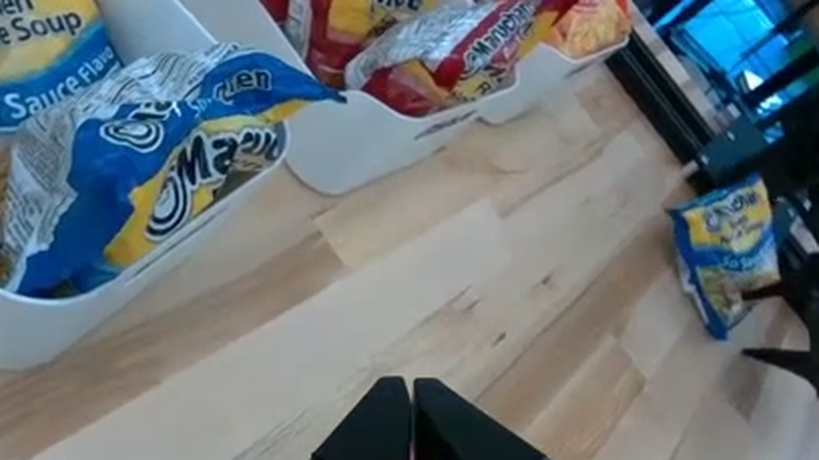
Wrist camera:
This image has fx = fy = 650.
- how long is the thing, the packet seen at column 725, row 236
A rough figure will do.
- That's around 118 mm.
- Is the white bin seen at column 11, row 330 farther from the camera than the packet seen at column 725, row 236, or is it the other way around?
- The farther one is the packet.
